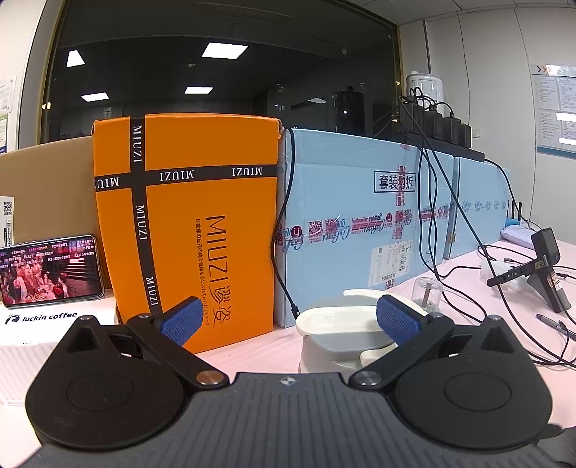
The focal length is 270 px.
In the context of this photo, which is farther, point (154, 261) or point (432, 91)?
point (432, 91)

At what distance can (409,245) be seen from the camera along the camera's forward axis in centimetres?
51.2

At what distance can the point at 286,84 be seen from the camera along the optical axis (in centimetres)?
433.2

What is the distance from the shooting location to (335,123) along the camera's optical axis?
10.201ft

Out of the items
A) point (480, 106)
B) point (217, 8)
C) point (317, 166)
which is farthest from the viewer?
point (217, 8)

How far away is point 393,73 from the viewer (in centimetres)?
250.5

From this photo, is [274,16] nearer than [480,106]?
No

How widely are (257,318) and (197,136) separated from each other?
245 mm

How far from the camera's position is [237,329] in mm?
343

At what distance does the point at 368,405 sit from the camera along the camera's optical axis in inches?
1.98

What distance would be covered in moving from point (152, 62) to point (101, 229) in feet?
13.573

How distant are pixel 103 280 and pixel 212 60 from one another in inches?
162.42

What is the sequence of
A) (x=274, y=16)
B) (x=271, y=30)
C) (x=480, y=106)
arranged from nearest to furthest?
(x=480, y=106)
(x=274, y=16)
(x=271, y=30)

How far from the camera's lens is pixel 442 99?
1.870 metres

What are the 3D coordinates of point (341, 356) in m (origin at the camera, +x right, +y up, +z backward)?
(0.026, -0.060, -0.122)

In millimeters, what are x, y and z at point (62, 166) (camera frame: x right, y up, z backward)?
(-268, 81, -226)

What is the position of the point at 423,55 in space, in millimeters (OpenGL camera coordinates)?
(1424, 1900, -2113)

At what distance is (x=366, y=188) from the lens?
410 millimetres

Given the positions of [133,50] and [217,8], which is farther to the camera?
[133,50]

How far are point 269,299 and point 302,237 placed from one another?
0.315 feet

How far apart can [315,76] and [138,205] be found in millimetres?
4278

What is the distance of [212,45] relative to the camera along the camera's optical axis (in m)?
2.916

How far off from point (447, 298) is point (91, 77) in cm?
491.0
